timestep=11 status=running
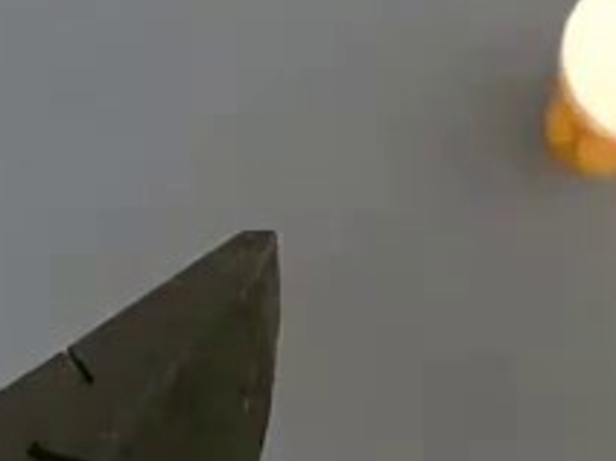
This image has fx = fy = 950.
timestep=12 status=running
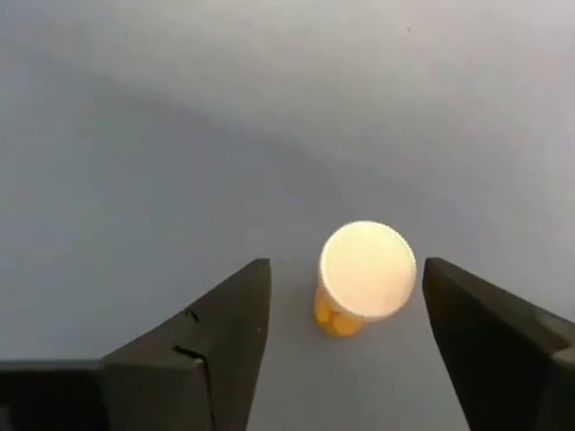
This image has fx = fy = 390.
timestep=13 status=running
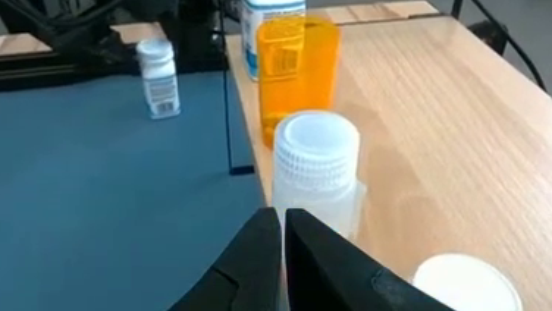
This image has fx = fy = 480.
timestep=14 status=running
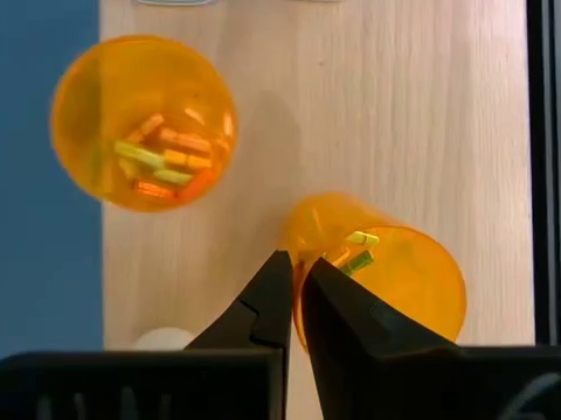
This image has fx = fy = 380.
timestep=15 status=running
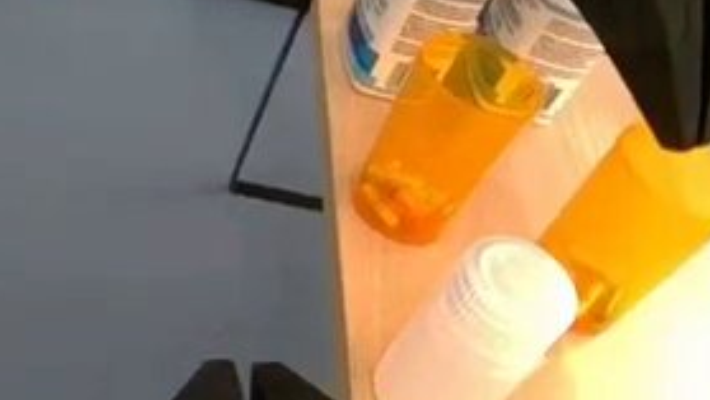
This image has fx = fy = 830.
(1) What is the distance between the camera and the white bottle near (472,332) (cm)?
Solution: about 21.8 centimeters
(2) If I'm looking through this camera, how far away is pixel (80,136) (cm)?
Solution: about 48.6 centimeters
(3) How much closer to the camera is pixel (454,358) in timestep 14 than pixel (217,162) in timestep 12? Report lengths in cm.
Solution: 15.4 centimeters
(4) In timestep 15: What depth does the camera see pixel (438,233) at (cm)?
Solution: about 31.1 centimeters
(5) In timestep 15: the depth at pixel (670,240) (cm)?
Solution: about 28.1 centimeters
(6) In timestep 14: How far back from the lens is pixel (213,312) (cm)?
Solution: about 15.6 centimeters
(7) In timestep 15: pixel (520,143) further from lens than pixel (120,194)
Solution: nope
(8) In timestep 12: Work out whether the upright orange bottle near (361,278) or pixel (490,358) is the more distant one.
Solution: the upright orange bottle near (361,278)
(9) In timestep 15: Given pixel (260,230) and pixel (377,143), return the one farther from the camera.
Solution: pixel (260,230)
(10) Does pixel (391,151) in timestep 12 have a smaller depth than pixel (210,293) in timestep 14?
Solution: nope
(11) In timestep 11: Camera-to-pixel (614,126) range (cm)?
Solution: about 13.7 centimeters
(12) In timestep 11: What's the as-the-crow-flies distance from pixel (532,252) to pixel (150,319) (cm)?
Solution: about 12.7 centimeters
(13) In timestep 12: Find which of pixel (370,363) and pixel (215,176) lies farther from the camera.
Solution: pixel (215,176)
